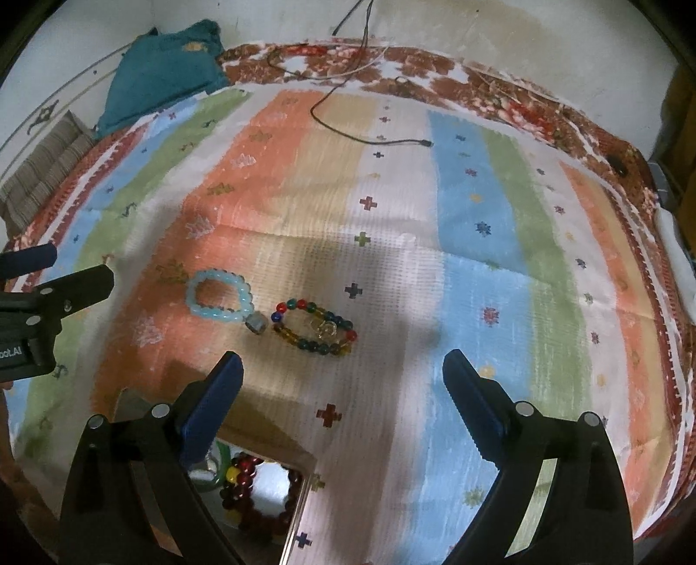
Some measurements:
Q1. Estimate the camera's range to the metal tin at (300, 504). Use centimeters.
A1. 14.7cm from the camera.

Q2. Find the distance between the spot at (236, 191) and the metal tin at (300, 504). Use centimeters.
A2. It comes to 33.7cm.

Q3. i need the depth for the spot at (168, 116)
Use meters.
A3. Around 0.404m.

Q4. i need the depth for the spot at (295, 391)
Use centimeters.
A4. I'd estimate 19.9cm.

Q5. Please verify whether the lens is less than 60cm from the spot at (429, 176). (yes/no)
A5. yes

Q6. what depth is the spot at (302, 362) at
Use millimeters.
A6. Its depth is about 211mm.

